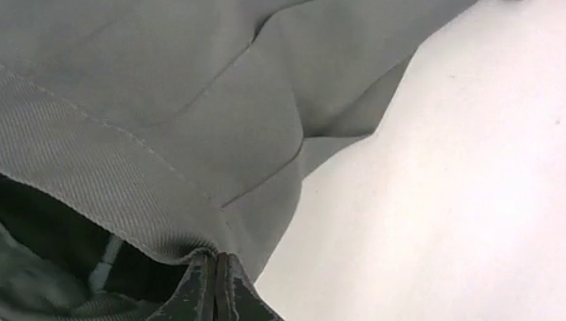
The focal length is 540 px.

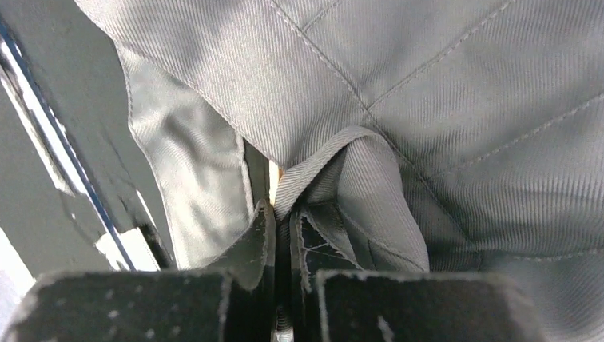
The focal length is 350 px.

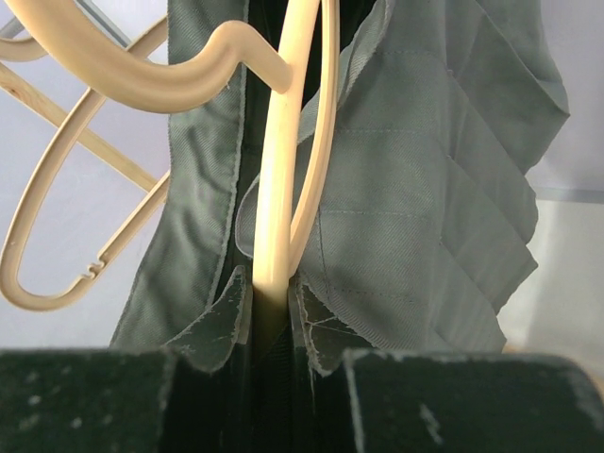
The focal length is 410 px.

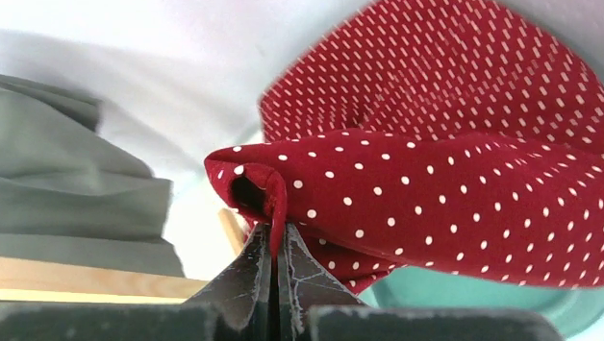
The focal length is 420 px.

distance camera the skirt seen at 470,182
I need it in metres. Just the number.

0.193

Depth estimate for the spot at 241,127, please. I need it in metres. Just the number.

0.616

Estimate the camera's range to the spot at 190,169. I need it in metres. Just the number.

0.632

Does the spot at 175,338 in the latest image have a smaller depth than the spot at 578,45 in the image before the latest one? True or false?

True

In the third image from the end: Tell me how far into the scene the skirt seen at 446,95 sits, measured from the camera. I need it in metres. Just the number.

0.124

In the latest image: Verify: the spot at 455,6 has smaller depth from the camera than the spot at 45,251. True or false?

False

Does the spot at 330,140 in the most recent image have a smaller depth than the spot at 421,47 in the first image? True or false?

True

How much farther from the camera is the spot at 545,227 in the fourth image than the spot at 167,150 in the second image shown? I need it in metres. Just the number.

0.065

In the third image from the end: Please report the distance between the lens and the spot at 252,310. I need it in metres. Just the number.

0.047

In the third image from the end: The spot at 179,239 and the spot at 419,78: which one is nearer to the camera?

spot at 419,78

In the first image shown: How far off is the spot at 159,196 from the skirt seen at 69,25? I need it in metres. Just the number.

0.082

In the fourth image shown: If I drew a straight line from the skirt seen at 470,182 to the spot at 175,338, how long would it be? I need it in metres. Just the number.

0.182

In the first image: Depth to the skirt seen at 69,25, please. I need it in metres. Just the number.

0.198

